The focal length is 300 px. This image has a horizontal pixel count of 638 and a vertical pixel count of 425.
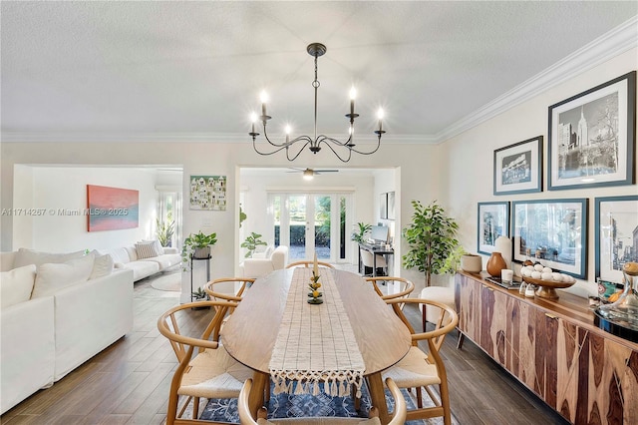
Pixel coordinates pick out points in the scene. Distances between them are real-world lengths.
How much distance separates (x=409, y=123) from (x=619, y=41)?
6.54 feet

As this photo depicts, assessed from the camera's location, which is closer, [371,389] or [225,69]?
[371,389]

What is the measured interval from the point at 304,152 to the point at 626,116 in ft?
10.7

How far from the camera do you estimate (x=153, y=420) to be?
1.93m

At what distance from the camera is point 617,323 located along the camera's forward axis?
1.48 metres

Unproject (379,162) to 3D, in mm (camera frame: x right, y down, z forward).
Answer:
(881, -735, 4328)

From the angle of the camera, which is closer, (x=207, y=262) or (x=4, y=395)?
(x=4, y=395)

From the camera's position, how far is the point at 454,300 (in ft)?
10.2

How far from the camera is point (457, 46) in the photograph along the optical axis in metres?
1.97

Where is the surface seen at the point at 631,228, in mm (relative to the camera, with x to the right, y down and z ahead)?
(1877, 99, 1779)

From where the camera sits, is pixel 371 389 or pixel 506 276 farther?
pixel 506 276

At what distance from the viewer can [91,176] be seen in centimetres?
567

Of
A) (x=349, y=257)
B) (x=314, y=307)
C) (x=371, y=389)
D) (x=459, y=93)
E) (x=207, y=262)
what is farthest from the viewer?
(x=349, y=257)

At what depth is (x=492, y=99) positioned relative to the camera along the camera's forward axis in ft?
9.55

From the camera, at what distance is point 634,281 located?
5.14 ft

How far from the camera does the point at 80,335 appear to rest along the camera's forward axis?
251 centimetres

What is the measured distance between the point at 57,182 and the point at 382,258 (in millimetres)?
5896

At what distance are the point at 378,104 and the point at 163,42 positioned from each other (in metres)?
1.93

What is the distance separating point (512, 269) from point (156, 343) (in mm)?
3608

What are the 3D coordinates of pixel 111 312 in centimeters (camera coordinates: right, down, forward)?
(-204, 98, 291)

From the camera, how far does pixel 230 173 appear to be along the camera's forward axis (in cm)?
429

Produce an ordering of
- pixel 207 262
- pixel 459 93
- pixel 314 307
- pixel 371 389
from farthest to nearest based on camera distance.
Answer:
pixel 207 262
pixel 459 93
pixel 314 307
pixel 371 389

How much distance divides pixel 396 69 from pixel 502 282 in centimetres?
195
